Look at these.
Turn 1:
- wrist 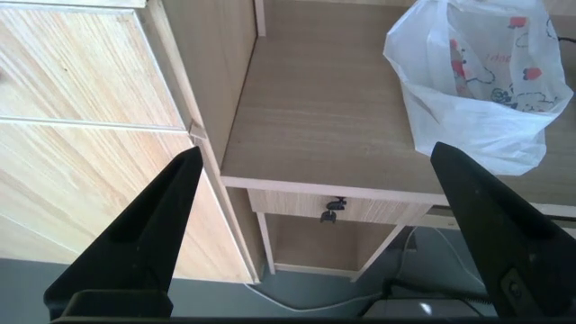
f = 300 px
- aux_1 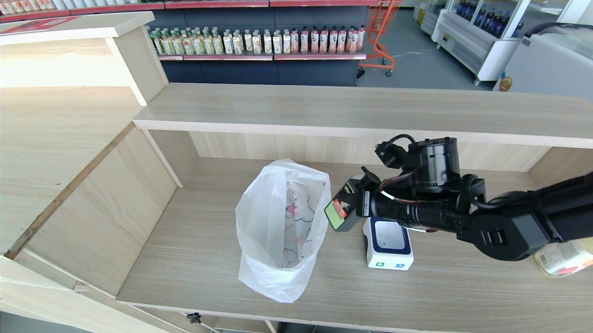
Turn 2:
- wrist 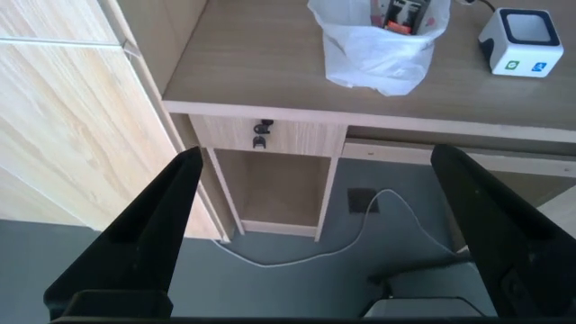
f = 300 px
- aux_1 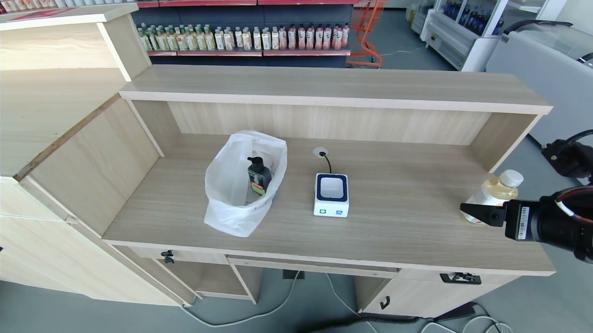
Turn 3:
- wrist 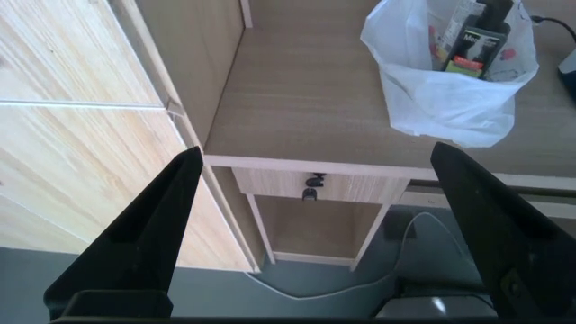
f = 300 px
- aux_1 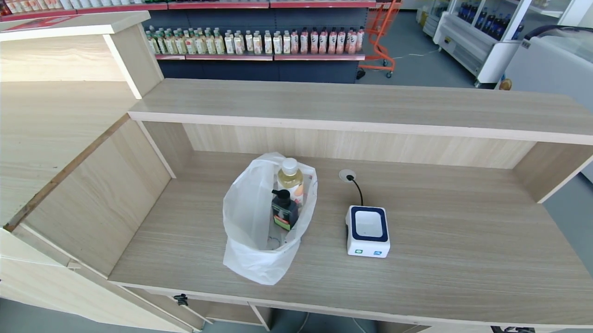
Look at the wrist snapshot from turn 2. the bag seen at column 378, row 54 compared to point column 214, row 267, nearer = the bag seen at column 378, row 54
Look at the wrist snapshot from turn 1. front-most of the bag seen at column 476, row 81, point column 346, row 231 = the bag seen at column 476, row 81
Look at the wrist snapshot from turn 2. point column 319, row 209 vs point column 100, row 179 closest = point column 100, row 179
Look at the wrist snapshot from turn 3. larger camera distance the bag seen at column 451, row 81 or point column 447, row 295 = point column 447, row 295
